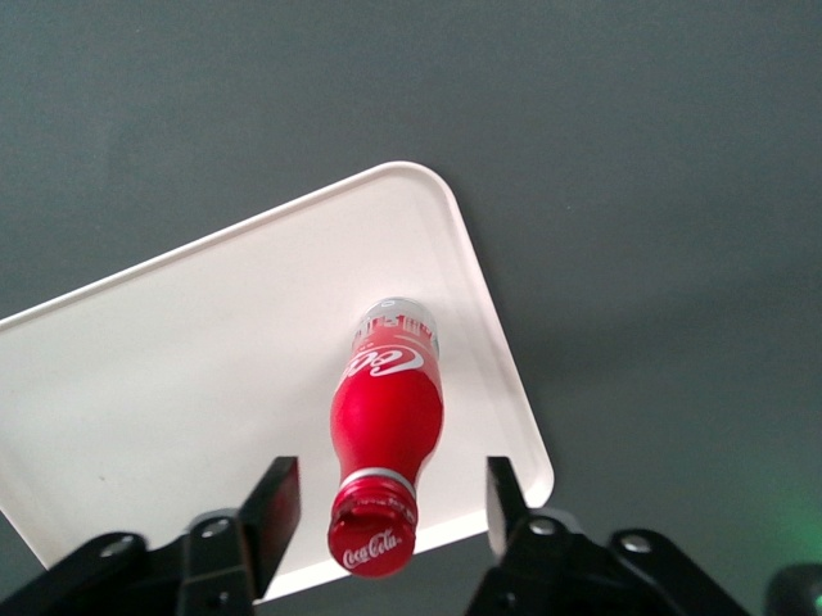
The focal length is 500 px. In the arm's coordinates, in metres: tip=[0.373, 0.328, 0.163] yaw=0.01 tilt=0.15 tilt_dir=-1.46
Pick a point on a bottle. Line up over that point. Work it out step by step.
Bottle: at (384, 417)
Spot straight below the gripper: (385, 478)
Error right in the image ≈ -0.001 m
Error up in the image ≈ 0.004 m
Image right, in the arm's axes = (cos(yaw), sin(yaw)) = (cos(0.01), sin(0.01)) = (1.000, 0.010)
Image up, in the arm's axes = (-sin(yaw), cos(yaw)) = (-0.010, 1.000)
Move = error right × image right + error up × image up = -0.001 × (1.000, 0.010) + 0.004 × (-0.010, 1.000) = (-0.001, 0.004) m
Goal = tip + move = (0.373, 0.328) + (-0.001, 0.004) = (0.372, 0.332) m
Length of the move = √((-0.001)² + 0.004²) = 0.004 m
Already lined up (within 0.02 m)? 0.004 < 0.02, so yes
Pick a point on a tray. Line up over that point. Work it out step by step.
Tray: at (194, 371)
Spot straight below the gripper: (385, 478)
Error right in the image ≈ -0.139 m
Error up in the image ≈ -0.037 m (measured in the arm's xy plane; from this camera angle, the point appears above the landing spot)
Image right, in the arm's axes = (cos(yaw), sin(yaw)) = (cos(0.01), sin(0.01)) = (1.000, 0.010)
Image up, in the arm's axes = (-sin(yaw), cos(yaw)) = (-0.010, 1.000)
Move = error right × image right + error up × image up = -0.139 × (1.000, 0.010) + (-0.037) × (-0.010, 1.000) = (-0.139, -0.038) m
Goal = tip + move = (0.373, 0.328) + (-0.139, -0.038) = (0.234, 0.290) m
Length of the move = √((-0.139)² + (-0.038)²) = 0.144 m
Already lined up (within 0.02 m)? 0.144 ≥ 0.02, so no
